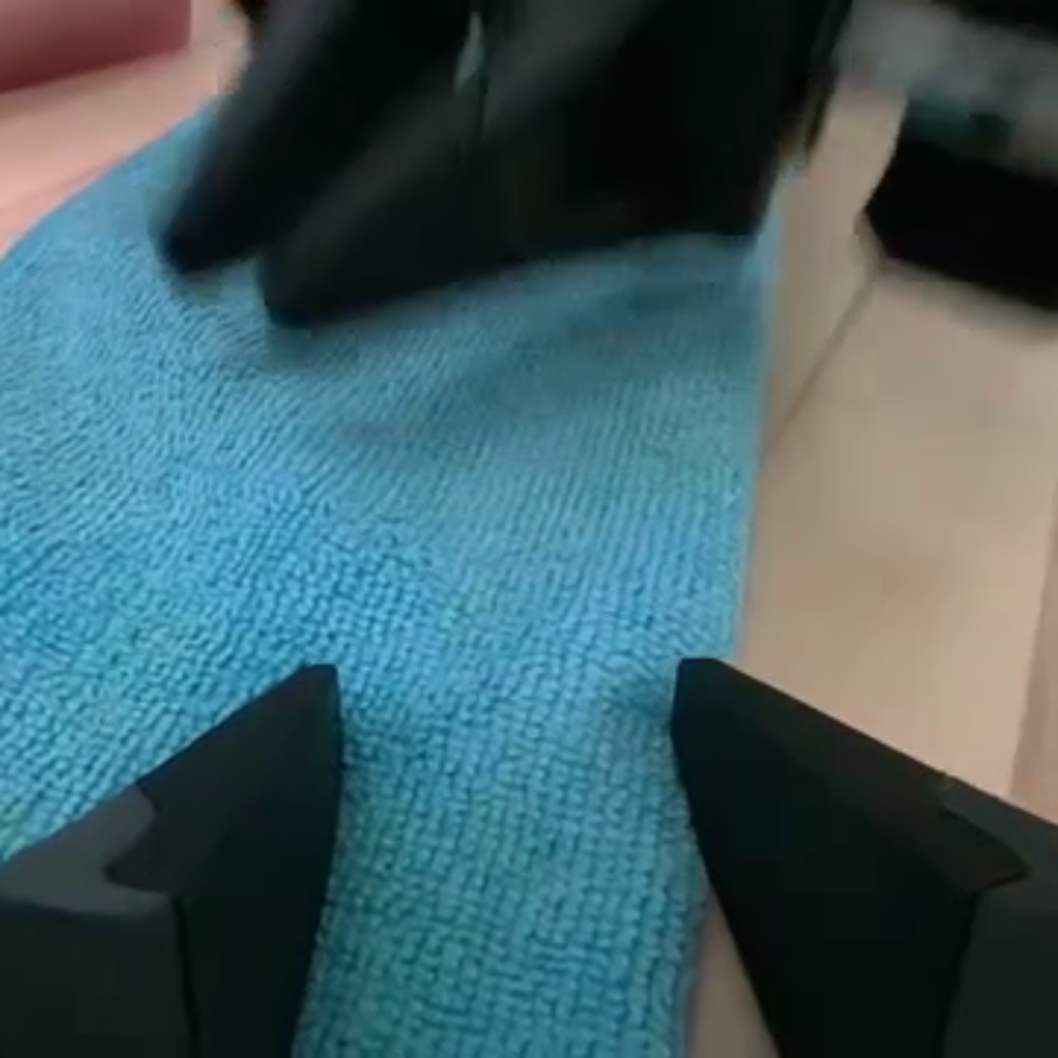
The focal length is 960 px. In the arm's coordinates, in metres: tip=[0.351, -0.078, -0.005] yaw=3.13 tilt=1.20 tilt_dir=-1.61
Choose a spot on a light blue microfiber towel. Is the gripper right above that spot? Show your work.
Light blue microfiber towel: pixel (121, 501)
Going straight down, the gripper lands at: (496, 729)
Offset right in the image ≈ -0.052 m
Offset up in the image ≈ 0.038 m
Image right, in the arm's axes = (cos(yaw), sin(yaw)) = (cos(3.13), sin(3.13)) = (-1.000, 0.012)
Image up, in the arm's axes = (-sin(yaw), cos(yaw)) = (-0.012, -1.000)
Move = offset right · image right + offset up · image up = -0.052 · (-1.000, 0.012) + 0.038 · (-0.012, -1.000) = (0.052, -0.039) m
New position = tip + move = (0.351, -0.078) + (0.052, -0.039) = (0.403, -0.117) m
Length of the move = √(0.052² + (-0.039)²) = 0.065 m
Lined up (within 0.02 m)? 0.065 ≥ 0.02, so no
